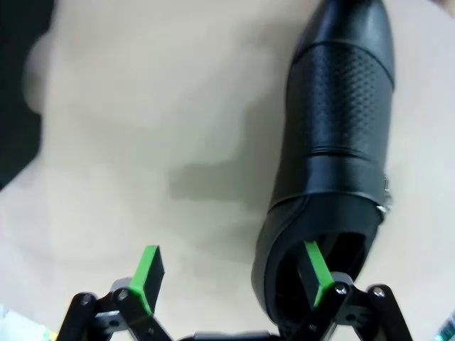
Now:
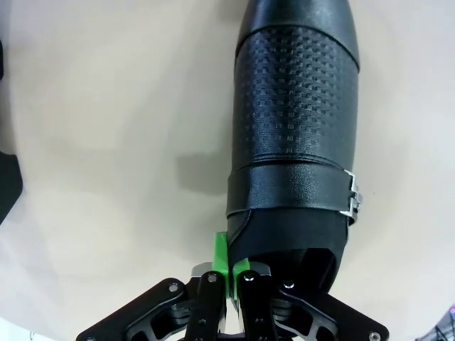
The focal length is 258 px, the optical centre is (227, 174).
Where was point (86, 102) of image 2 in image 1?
[135, 75]
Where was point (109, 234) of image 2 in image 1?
[124, 215]
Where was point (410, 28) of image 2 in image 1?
[434, 66]
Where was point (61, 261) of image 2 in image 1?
[62, 237]
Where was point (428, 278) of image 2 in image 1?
[417, 300]
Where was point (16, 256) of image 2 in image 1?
[12, 225]
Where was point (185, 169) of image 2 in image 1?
[221, 158]
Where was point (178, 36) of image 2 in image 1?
[241, 32]
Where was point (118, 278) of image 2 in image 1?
[121, 263]
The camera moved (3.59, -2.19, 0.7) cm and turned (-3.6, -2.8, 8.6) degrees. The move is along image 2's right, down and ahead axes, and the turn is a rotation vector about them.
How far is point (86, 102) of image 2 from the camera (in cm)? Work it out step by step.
Match in image 1: (135, 75)
Lens distortion: too large to triangulate
Estimated depth ~ 17.8 cm
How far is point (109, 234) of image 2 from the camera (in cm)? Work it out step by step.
Match in image 1: (124, 215)
Lens distortion: too large to triangulate
Estimated depth ~ 23.4 cm
